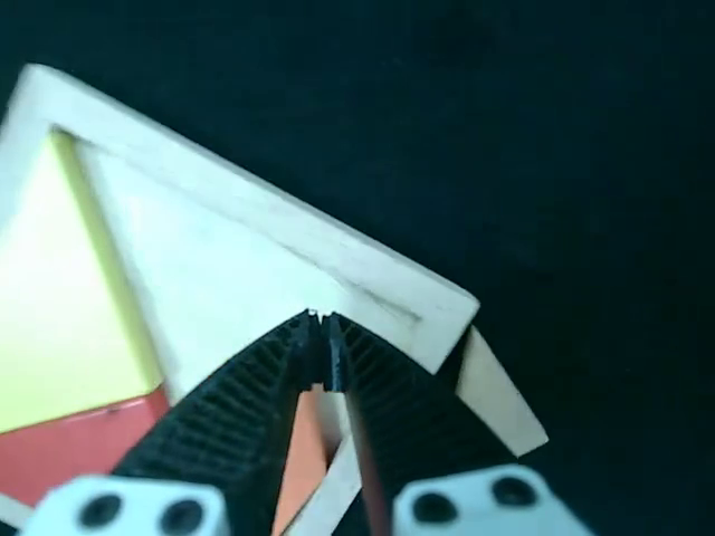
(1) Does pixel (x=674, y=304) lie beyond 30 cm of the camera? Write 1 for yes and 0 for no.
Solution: 0
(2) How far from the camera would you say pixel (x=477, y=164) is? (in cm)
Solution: Somewhere near 12.7 cm.
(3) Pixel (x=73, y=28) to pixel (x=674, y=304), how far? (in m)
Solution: I'd say 0.167 m.
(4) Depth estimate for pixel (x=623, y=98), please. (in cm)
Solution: It's 12.3 cm away.
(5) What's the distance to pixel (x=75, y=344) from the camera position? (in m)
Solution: I'd estimate 0.140 m.
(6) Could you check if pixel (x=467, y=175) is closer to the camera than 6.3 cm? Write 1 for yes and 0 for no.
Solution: 0
